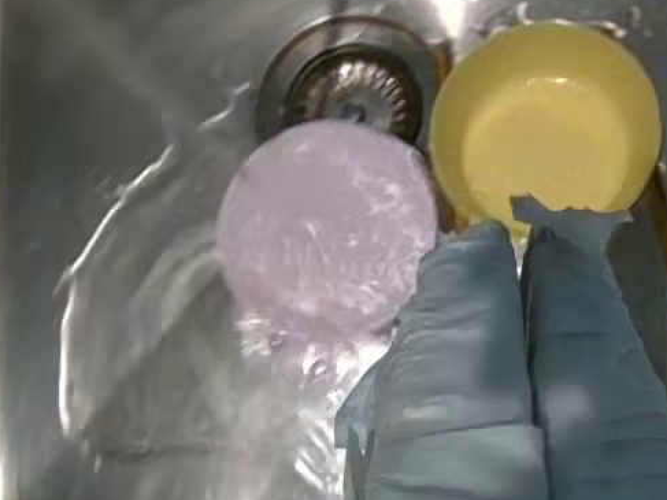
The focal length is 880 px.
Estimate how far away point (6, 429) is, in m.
0.548
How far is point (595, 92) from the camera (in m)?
0.494
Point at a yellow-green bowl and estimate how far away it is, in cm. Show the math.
Pixel: (549, 114)
Opposite edges: (430, 148), (656, 98)
Apparent size = √((656 - 430)² + (148 - 98)²) = 231 px
True size ≈ 12.3 cm
Distance from the camera = focal length × true size / apparent size = 880 × 12.3 / 231 = 46.9 cm
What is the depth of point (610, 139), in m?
0.495
